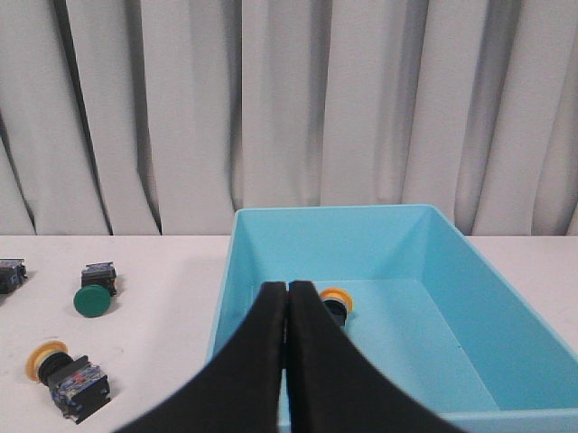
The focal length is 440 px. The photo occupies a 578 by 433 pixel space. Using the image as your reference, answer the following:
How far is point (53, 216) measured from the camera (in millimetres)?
694

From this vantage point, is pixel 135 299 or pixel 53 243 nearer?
pixel 135 299

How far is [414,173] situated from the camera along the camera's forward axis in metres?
0.642

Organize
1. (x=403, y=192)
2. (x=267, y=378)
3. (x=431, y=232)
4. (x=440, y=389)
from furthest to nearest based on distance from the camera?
1. (x=403, y=192)
2. (x=431, y=232)
3. (x=440, y=389)
4. (x=267, y=378)

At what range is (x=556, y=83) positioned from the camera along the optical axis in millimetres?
571

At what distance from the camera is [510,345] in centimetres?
35.8

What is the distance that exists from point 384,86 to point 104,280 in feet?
1.398

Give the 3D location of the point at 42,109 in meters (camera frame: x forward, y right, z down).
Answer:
(0.608, -0.329, -0.131)

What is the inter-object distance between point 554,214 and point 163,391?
608 mm

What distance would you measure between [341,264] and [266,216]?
0.372 feet

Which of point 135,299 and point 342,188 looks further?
point 342,188

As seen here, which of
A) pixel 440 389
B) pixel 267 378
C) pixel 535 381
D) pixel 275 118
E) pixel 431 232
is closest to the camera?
pixel 267 378

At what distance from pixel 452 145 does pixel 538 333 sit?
339 mm

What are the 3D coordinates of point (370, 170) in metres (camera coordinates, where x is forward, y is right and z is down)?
(0.634, 0.121, -0.050)

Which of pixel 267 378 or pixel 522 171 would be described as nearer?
pixel 267 378

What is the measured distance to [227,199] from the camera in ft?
2.209

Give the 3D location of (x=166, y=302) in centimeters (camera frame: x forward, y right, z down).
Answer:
(53.5, -14.3, 11.6)

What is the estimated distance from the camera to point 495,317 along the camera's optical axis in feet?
1.249

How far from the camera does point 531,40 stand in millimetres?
553

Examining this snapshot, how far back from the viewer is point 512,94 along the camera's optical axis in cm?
58.7

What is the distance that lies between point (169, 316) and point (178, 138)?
247 millimetres

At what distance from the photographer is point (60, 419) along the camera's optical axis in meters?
0.378

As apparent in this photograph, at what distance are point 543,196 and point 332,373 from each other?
0.702 metres
